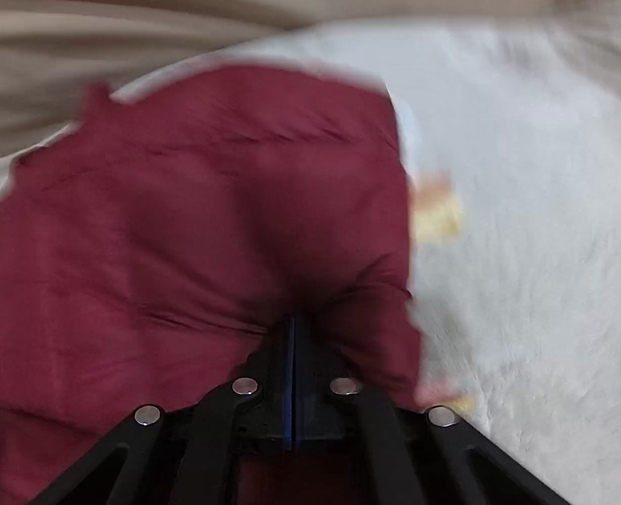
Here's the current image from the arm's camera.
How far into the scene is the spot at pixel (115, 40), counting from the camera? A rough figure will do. ~21 cm
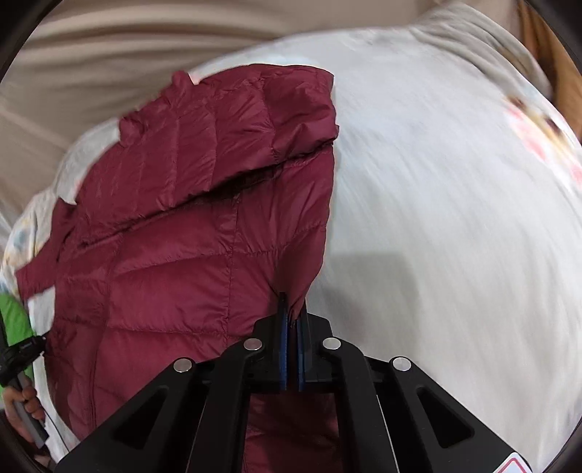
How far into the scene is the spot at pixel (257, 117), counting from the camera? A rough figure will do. ~18 cm
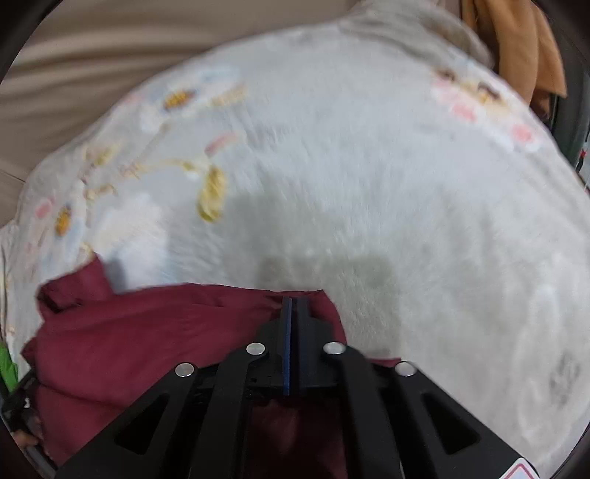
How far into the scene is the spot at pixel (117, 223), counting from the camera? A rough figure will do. ~22 cm
